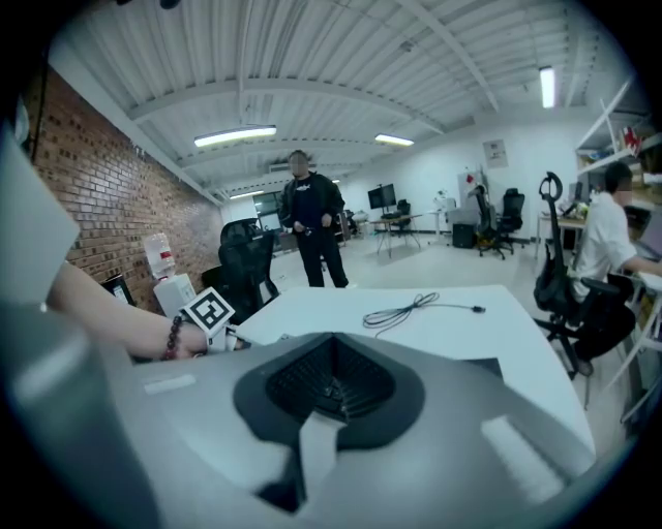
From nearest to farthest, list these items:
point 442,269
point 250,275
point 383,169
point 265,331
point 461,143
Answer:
1. point 265,331
2. point 250,275
3. point 442,269
4. point 461,143
5. point 383,169

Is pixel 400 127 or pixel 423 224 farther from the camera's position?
pixel 423 224

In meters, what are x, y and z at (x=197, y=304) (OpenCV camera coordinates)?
(-0.227, 0.077, 0.206)

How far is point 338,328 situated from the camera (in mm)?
380

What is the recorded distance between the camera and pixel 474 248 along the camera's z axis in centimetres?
231.2

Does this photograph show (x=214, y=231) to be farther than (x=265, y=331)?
Yes

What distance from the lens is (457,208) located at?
278.6cm

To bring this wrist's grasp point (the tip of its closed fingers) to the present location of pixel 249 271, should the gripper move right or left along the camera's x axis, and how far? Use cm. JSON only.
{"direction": "left", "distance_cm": 56.3}

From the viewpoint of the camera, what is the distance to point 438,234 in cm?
293.7

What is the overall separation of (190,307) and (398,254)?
10.505 feet

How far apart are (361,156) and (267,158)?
291.5 cm

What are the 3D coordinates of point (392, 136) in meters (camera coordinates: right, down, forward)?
(1.257, -2.582, 2.714)

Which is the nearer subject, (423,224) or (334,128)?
(334,128)

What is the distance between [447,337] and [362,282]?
201.6 cm

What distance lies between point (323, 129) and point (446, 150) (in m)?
2.89

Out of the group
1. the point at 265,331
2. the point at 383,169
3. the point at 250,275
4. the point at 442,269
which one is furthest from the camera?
the point at 383,169

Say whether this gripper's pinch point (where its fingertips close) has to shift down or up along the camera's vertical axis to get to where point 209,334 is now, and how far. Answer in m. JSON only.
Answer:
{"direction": "down", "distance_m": 0.067}

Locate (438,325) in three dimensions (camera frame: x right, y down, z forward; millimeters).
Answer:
(234, 153, 296)

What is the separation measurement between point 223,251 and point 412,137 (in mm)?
4898

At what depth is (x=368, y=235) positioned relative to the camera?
5461 mm

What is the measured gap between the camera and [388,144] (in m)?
3.74

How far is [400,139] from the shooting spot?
285.0cm

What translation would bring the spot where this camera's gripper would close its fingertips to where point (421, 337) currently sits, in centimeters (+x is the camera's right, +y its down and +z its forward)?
(19.3, 11.5, 17.7)

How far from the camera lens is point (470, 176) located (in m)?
2.30

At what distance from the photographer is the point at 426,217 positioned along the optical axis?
386.9 centimetres

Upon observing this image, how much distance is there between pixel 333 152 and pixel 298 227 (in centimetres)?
364.5

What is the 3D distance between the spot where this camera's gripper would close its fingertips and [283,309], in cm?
46.5
